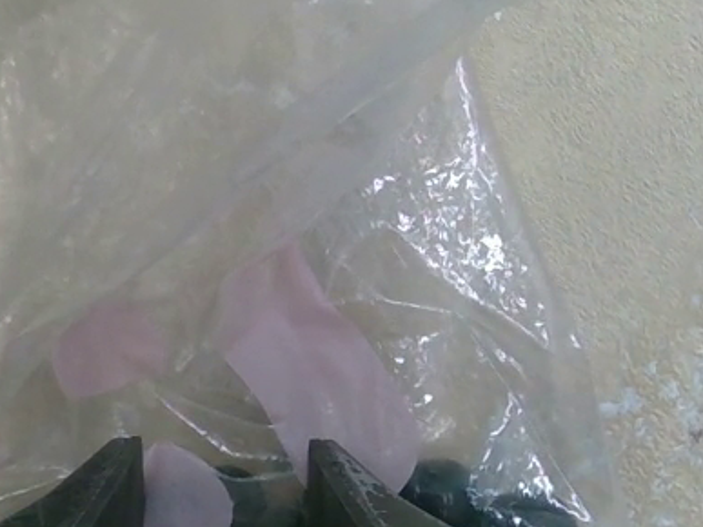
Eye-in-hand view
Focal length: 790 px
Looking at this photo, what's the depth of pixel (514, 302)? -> 18.3 cm
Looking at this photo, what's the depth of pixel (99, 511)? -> 9.4 cm
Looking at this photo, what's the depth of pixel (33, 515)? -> 9.2 cm
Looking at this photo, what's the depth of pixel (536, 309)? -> 18.4 cm
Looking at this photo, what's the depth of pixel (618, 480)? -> 18.9 cm
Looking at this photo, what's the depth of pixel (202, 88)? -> 17.2 cm
